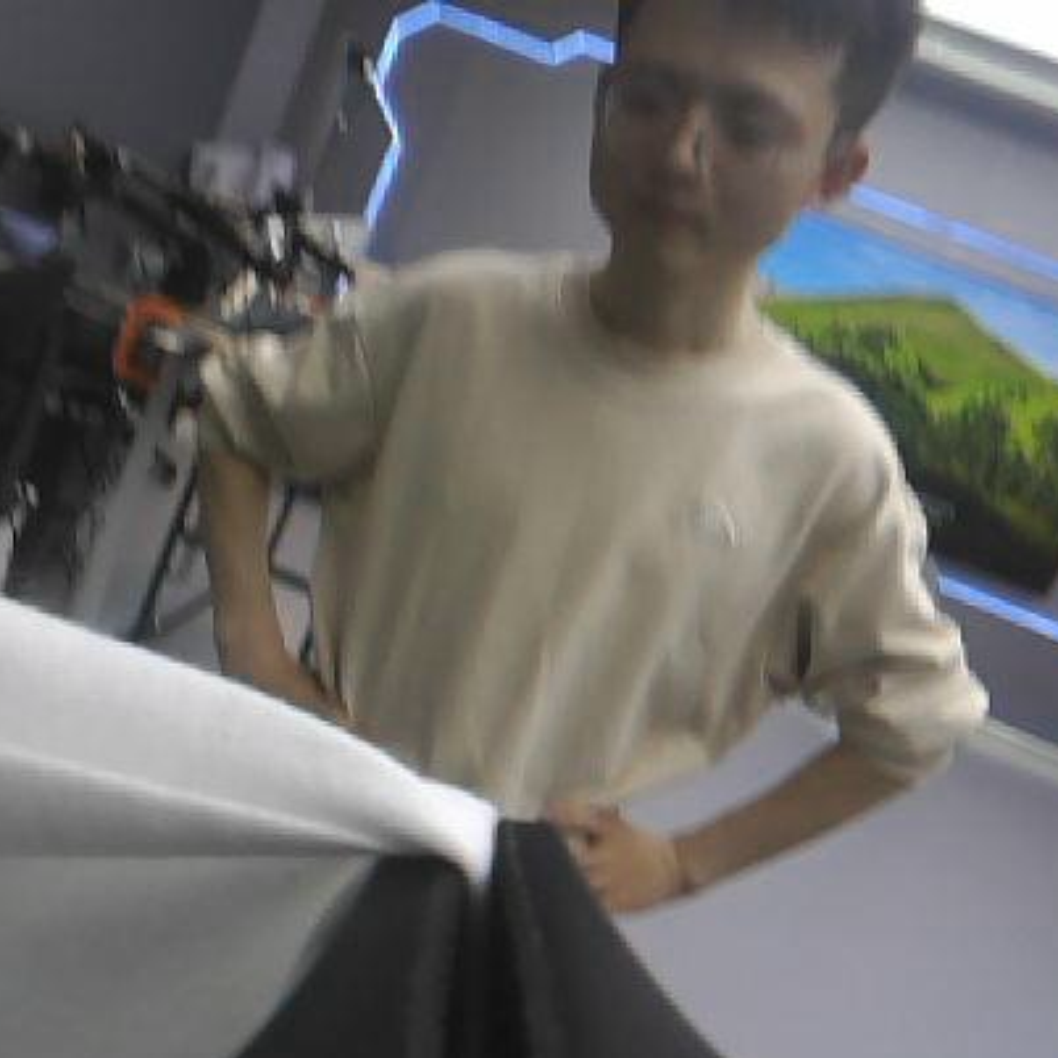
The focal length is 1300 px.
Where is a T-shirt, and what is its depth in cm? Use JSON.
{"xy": [601, 546], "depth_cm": 95.9}
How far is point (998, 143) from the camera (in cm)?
471.9
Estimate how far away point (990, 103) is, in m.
4.70
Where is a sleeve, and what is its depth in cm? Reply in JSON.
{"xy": [880, 656], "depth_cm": 99.4}
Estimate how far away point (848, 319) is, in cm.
482.7
